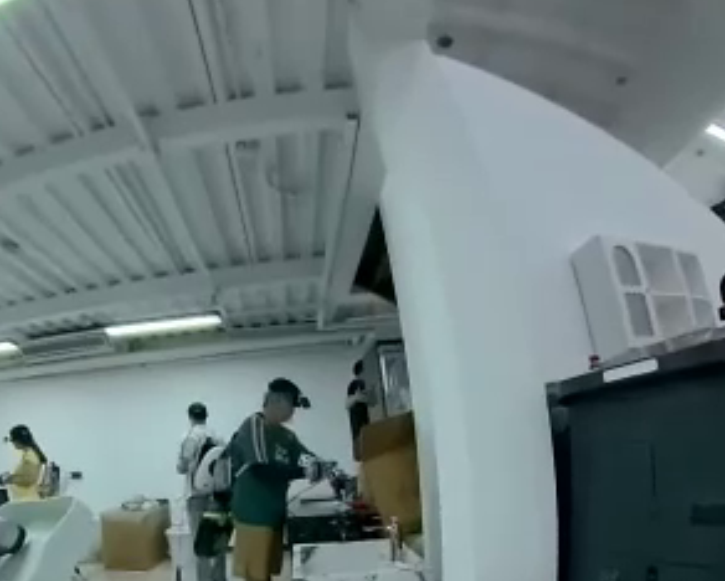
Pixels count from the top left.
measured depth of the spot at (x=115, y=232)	7.9 feet.
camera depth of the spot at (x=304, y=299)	13.0 feet.
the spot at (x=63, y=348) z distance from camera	10.5 feet.
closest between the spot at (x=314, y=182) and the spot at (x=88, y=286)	The spot at (x=314, y=182).
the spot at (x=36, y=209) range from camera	6.4 feet.
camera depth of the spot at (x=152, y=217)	7.9 feet.
